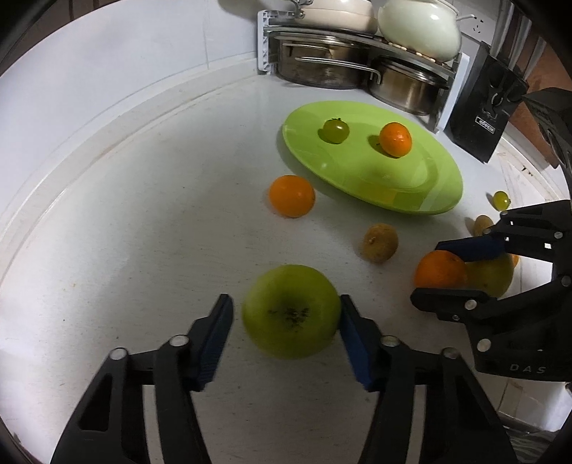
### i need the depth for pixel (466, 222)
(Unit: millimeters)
Approx. 184 mm

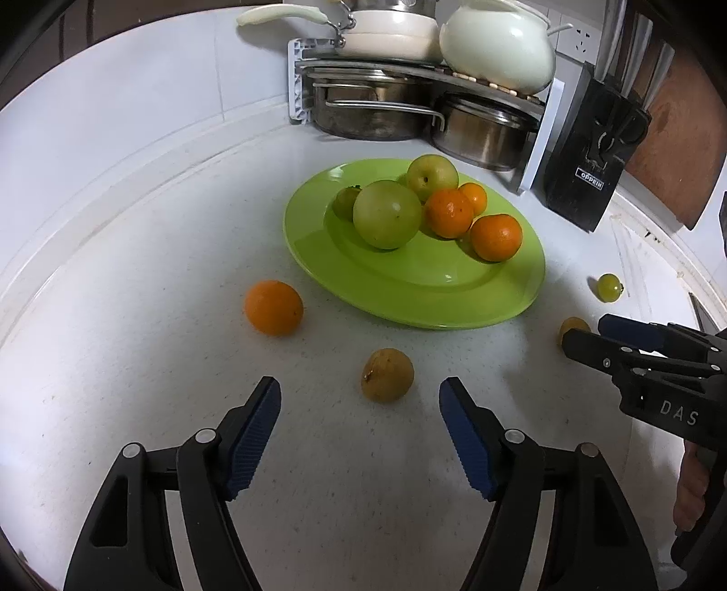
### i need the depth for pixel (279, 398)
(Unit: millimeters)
Approx. 111 mm

